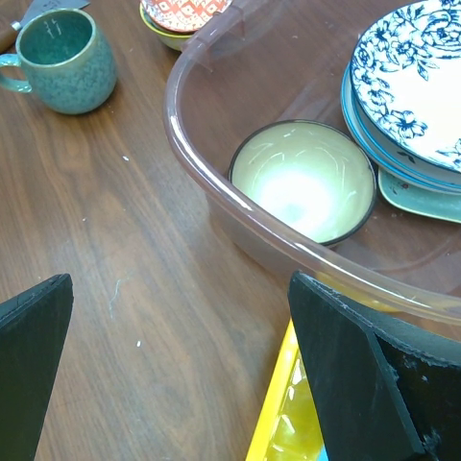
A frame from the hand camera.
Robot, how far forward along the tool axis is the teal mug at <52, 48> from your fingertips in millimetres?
385 mm
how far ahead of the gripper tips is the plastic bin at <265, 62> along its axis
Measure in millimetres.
393 mm
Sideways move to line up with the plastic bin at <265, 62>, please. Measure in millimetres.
right: 107 mm
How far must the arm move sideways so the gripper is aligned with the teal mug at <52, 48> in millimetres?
left: 157 mm
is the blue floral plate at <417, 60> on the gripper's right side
yes
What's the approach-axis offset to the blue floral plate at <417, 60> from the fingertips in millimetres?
286 mm
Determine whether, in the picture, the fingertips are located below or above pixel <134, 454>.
above
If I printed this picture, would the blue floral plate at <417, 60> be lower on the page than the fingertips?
no
